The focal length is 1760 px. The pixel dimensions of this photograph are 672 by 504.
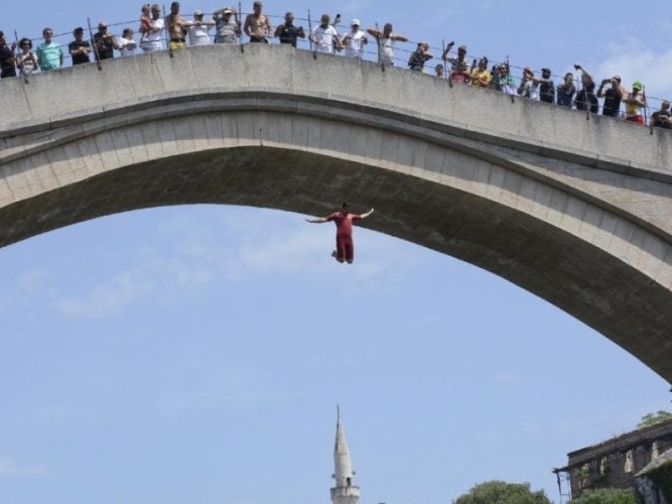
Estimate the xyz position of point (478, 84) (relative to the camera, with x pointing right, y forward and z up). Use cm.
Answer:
(236, 2923, 279)

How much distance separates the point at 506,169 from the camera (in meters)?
28.2

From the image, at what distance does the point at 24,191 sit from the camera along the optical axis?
83.5 feet

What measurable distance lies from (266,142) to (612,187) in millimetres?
5784

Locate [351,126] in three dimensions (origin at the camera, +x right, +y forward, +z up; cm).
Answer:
(24, 2753, 196)

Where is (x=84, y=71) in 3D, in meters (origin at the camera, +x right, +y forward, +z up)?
(-3.73, 26.09, 2.68)

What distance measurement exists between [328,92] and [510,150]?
3.14m

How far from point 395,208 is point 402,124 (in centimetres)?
194

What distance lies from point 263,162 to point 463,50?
162 inches

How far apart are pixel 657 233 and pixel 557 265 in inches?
76.4

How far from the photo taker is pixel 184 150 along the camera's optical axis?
26.5 m

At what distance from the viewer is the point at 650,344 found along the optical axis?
102 ft

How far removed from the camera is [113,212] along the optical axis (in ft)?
93.0

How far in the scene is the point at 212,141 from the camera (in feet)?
87.8

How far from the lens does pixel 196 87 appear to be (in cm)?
2661

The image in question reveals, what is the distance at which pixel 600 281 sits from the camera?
29.6 m

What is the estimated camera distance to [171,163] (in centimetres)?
2678

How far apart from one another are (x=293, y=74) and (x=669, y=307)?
7.48 m
